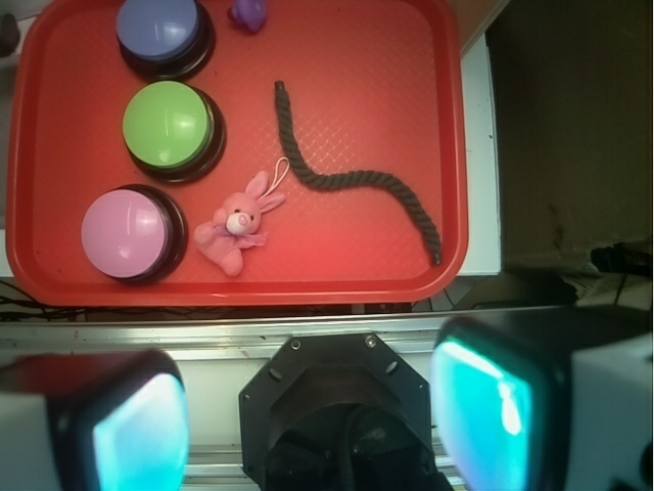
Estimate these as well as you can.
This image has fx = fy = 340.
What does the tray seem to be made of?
It seems to be made of molded plastic.

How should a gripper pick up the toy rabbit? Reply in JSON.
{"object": "toy rabbit", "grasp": "close gently around the body", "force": "light", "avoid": "pulling on the thin hanging loop"}

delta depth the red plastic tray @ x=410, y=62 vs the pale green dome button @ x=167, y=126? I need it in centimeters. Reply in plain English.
The depth gap between the pale green dome button @ x=167, y=126 and the farther red plastic tray @ x=410, y=62 is 4.2 centimeters.

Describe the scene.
A red tray holds three dome buttons in blue, green and pink, along with a pink toy rabbit, a dark twisted rope and a small purple object. Below the tray are a metal rail and a black mounting plate. Two blurry gripper fingers with glowing cyan surfaces are at the bottom left and right.

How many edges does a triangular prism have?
Nine edges

